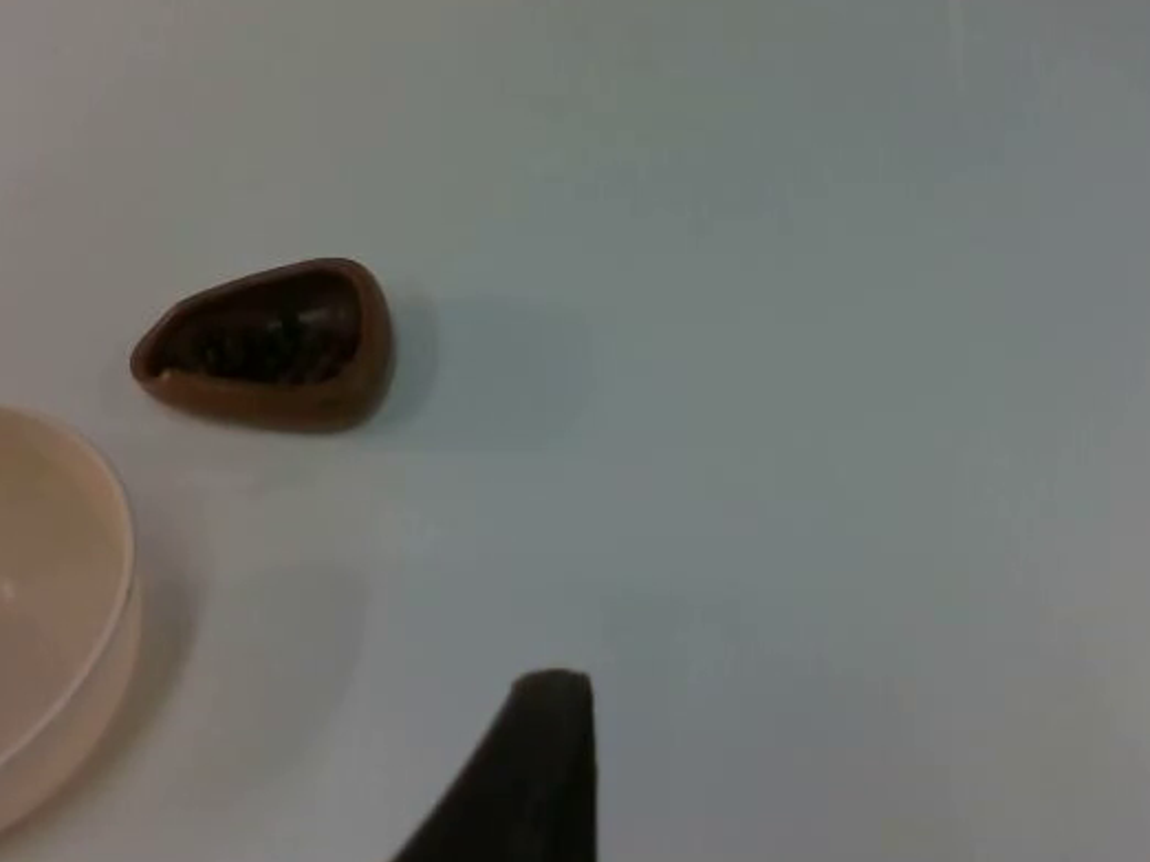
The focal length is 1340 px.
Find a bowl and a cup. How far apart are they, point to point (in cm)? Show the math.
Bowl: at (14, 602), depth ≈ 45.3 cm
Cup: at (267, 345), depth ≈ 50.5 cm
Offset across the image ≈ 11.2 cm
Depth offset = 50.5 - 45.3 = 5.2 cm
Straight-line distance = √(offset across the image² + depth offset²) = √(11.2² + 5.2²) = 12.3 cm
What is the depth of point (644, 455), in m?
0.485
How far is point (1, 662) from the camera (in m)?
0.439
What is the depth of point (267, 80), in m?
0.640
